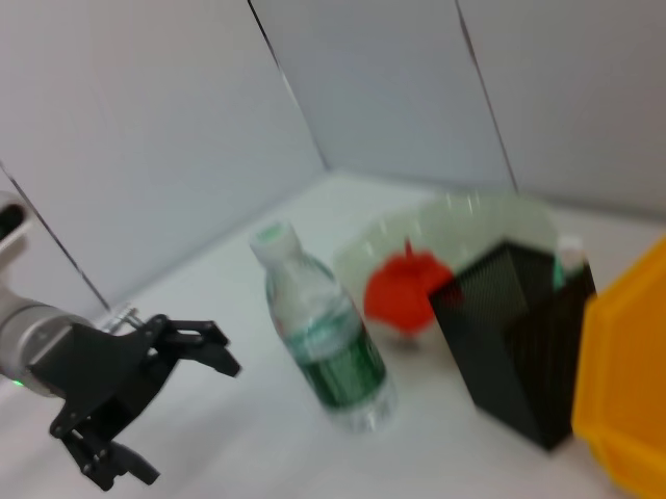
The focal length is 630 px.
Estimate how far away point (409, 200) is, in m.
0.82
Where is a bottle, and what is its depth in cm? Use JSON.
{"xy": [315, 317], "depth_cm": 43.6}
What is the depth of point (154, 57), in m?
0.87
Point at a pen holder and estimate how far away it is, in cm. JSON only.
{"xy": [512, 327], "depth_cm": 35.2}
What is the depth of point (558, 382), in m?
0.38
